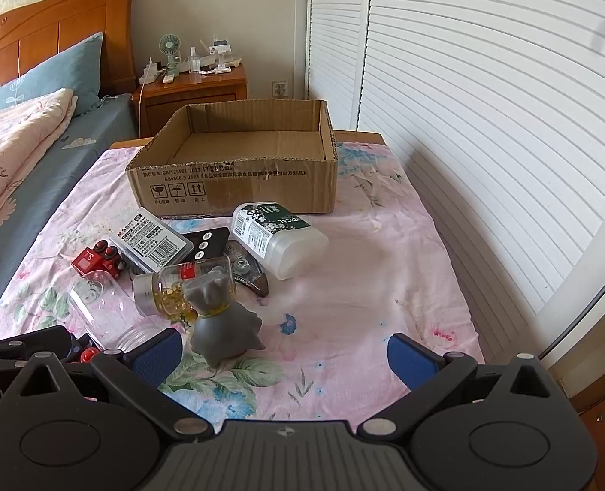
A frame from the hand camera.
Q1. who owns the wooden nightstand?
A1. Can't tell from a photo.

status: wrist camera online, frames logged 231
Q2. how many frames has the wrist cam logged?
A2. 231 frames

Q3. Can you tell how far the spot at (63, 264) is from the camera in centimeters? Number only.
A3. 32.3

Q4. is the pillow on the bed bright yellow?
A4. No, the pillow is blue.

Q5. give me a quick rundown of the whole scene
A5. A bedroom with a table in front of the gripper, covered in a pink floral cloth. An open cardboard box sits at the far end, with a loose group of bottles, jars and small items on the left side nearer the gripper. There's a bed to the left, a nightstand with a small fan at the back, and white louvered doors on the right.

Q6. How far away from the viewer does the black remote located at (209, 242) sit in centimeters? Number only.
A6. 32.4

